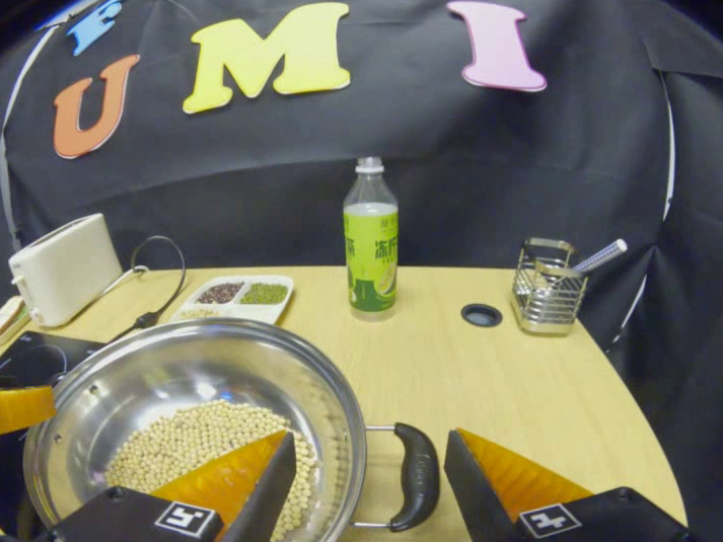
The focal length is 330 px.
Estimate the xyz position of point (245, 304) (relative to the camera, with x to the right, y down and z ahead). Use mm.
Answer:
(-158, 48, 424)

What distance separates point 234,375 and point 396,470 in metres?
0.172

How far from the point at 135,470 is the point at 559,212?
814 millimetres

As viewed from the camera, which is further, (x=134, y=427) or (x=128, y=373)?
(x=128, y=373)

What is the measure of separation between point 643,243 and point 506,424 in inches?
28.02

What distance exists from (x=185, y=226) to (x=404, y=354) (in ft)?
1.920

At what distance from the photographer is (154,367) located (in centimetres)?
25.5

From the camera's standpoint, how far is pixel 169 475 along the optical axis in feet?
0.572

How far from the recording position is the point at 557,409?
0.784ft

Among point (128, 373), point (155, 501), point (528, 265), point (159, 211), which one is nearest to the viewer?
point (155, 501)

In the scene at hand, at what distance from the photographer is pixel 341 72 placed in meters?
0.526

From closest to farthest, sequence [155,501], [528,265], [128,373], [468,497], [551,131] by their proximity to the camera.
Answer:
[155,501]
[468,497]
[128,373]
[528,265]
[551,131]

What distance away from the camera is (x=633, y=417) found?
8.05 inches

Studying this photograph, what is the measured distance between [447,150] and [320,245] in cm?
33.3

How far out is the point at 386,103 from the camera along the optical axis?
21.45 inches

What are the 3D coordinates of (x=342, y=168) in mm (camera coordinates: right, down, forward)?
(-37, -225, 601)

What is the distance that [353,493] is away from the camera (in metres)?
0.120

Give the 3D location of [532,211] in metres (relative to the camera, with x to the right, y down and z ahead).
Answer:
(0.352, -0.153, 0.606)

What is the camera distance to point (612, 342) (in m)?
0.713

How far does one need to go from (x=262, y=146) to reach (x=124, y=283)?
1.361ft

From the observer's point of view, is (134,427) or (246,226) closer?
(134,427)

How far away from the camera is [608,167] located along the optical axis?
0.530 meters

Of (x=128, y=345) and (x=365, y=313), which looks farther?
(x=365, y=313)
